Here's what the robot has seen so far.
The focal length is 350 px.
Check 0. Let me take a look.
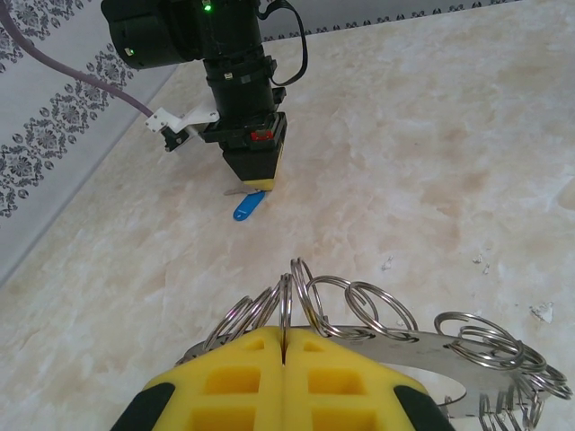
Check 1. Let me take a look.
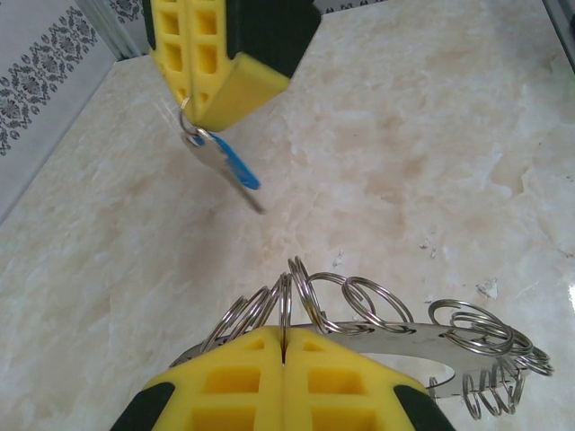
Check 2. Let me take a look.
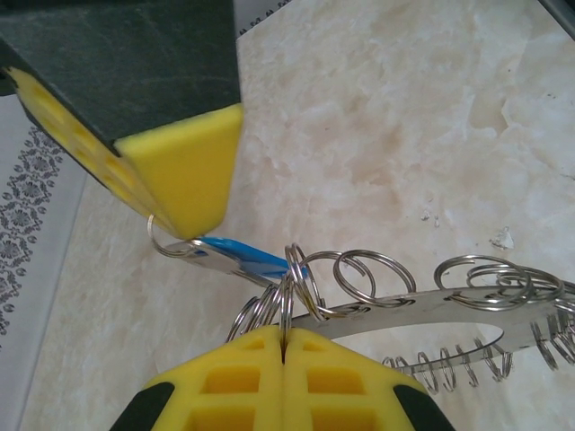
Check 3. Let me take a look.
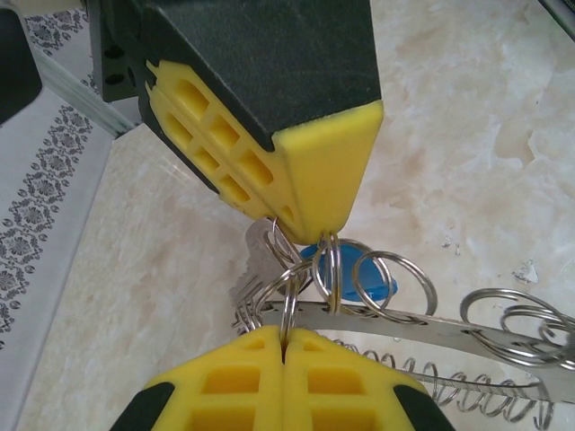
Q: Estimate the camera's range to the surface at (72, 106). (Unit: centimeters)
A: Roughly 72.9 centimetres.
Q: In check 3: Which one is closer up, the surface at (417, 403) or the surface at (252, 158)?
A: The surface at (417, 403).
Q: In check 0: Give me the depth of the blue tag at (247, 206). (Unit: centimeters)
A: Roughly 40.7 centimetres.
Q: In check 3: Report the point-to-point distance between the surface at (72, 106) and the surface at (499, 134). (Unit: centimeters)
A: Roughly 77.3 centimetres.
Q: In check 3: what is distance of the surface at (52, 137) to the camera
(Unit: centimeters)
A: Roughly 67.0 centimetres.
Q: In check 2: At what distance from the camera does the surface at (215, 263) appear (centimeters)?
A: Roughly 11.5 centimetres.
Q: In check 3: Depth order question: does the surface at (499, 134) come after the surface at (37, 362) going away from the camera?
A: No.
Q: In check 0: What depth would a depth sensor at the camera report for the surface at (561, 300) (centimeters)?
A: Roughly 25.0 centimetres.
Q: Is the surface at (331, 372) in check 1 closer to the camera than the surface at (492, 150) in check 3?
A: Yes.
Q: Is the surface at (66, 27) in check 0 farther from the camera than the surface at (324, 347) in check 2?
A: Yes.
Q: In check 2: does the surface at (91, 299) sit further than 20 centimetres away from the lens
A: Yes.
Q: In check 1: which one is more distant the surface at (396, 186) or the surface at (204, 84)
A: The surface at (396, 186).
